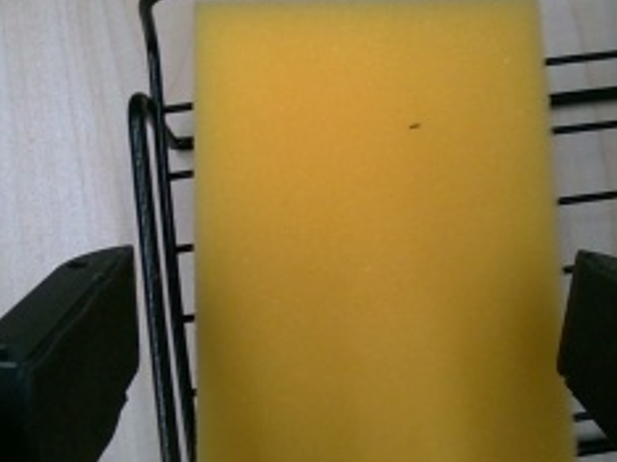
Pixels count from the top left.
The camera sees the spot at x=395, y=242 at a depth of 4 in.
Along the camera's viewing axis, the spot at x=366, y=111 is 4 in out.
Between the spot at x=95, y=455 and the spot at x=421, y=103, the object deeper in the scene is the spot at x=421, y=103.
